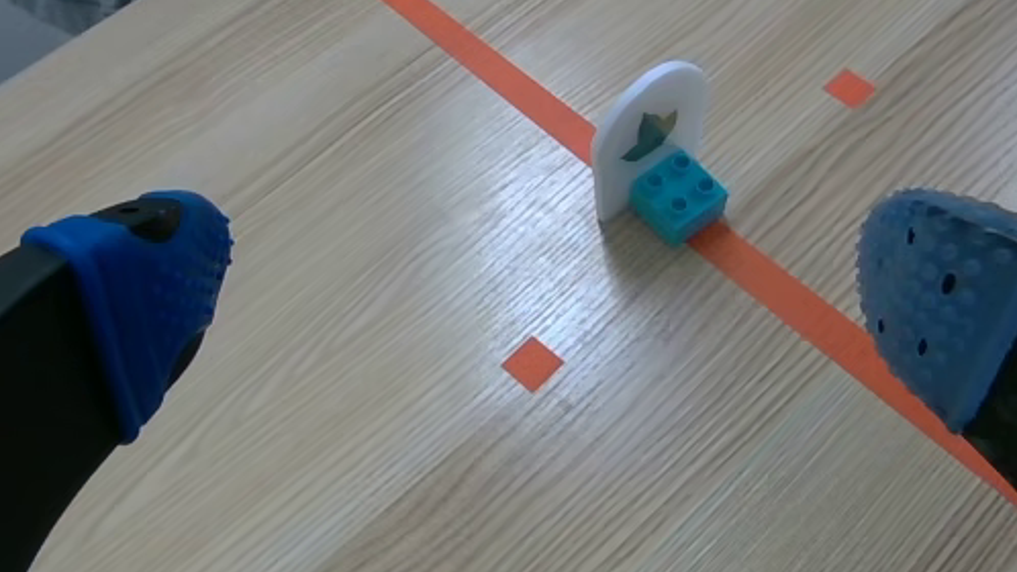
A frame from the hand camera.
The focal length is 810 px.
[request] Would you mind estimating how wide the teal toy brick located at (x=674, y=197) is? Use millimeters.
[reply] Approx. 36 millimeters.
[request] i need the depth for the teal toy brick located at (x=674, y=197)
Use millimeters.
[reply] Approx. 363 millimeters.
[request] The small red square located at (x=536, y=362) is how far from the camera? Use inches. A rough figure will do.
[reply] Approx. 14 inches.
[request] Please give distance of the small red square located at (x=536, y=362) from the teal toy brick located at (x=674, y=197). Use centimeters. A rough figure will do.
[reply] Approx. 10 centimeters.
